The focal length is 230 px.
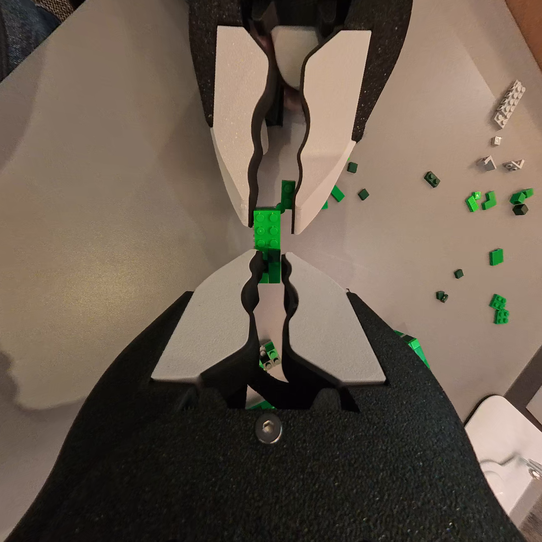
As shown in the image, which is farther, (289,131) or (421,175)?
(421,175)

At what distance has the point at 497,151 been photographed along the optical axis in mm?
248

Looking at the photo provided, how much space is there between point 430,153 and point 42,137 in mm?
329

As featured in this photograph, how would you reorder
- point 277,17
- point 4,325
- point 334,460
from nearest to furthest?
point 334,460, point 277,17, point 4,325

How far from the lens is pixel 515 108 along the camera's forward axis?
246mm

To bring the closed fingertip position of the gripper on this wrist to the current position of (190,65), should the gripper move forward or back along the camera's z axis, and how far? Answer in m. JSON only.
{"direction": "forward", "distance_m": 0.031}

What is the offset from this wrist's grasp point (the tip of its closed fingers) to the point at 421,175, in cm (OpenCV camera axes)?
(15.2, -8.7, 8.7)

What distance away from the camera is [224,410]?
52 millimetres

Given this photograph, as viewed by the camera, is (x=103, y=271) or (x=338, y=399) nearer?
(x=338, y=399)

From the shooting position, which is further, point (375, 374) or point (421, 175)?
point (421, 175)

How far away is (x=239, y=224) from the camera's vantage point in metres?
0.196

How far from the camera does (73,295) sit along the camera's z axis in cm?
17.4

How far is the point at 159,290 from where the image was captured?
7.37 inches

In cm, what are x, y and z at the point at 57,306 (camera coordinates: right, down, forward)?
(-16.1, 2.7, 17.2)

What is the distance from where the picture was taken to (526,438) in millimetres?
306

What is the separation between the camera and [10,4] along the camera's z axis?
0.184 m

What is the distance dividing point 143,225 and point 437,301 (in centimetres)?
30.3

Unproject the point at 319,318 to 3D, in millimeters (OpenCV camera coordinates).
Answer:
(18, 17, 82)

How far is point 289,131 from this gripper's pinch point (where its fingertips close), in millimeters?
124

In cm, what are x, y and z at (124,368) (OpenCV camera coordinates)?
(-4.2, 2.8, 6.5)

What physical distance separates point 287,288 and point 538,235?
1.200ft

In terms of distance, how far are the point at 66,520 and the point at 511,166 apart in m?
0.395

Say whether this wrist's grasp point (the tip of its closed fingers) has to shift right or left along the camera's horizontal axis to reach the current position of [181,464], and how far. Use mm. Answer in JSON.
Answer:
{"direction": "left", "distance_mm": 18}

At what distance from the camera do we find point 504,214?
0.260 m

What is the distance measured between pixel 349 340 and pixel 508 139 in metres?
0.337

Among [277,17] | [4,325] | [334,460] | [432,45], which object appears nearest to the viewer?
[334,460]

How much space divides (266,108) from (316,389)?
13.4cm
